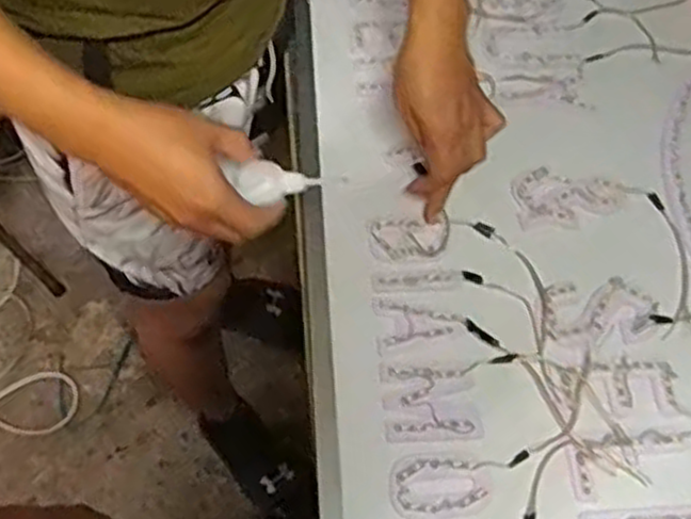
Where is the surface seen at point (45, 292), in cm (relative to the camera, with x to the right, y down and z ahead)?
(-59.7, 6.5, 159.3)

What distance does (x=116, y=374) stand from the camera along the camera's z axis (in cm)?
152.4

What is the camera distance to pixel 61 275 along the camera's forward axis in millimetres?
1617

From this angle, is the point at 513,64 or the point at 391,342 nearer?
the point at 391,342

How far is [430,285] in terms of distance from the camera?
741 mm

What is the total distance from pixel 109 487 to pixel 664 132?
1091 mm

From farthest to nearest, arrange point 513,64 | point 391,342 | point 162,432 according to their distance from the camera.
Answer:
point 162,432 → point 513,64 → point 391,342

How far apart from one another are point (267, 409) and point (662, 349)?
0.850m

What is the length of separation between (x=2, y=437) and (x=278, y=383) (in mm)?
506

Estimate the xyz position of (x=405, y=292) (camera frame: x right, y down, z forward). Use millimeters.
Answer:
(55, 30, 737)

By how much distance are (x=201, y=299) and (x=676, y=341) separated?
101.8 cm

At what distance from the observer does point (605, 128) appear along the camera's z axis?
83.4 cm

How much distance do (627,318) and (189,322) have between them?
0.981 metres

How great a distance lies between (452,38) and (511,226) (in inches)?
7.49

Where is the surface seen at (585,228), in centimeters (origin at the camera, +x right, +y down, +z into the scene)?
(23.2, -3.0, 78.0)

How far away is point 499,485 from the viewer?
66.5 centimetres

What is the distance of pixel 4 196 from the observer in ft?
5.481

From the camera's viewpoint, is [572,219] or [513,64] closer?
[572,219]

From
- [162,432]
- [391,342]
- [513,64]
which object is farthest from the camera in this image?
[162,432]

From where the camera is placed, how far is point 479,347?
2.347ft

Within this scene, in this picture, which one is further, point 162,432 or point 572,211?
point 162,432

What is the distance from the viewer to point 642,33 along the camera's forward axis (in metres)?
0.900

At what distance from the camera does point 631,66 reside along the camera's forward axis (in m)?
0.875
